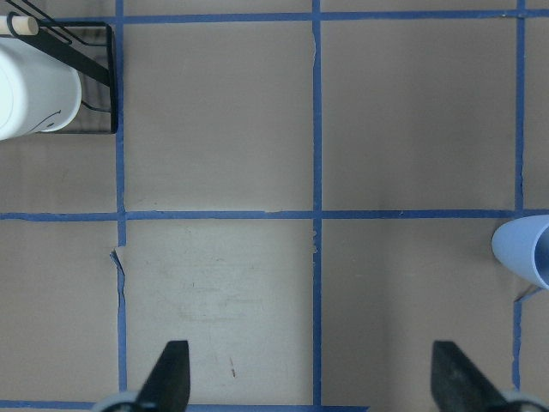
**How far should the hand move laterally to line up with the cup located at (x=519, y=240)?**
Looks like 234 millimetres right.

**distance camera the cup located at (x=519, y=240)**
Depth: 407 millimetres.

